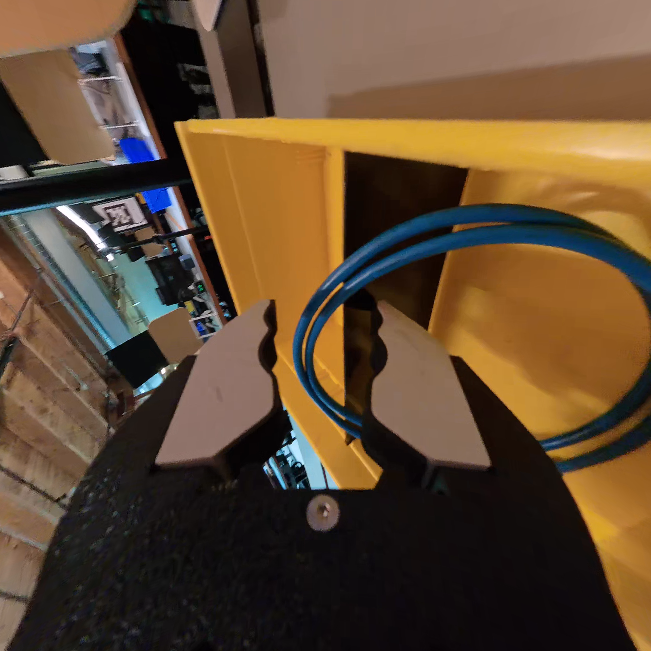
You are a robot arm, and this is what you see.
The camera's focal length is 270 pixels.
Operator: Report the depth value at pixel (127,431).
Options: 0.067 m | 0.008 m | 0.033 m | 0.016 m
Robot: 0.067 m
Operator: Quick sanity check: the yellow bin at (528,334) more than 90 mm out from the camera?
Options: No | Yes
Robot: Yes
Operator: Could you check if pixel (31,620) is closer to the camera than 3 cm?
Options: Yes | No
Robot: No
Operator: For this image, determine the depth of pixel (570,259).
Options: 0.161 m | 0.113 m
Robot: 0.113 m
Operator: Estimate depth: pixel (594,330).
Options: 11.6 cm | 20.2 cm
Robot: 11.6 cm
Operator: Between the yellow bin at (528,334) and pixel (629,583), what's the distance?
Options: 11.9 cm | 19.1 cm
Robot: 11.9 cm
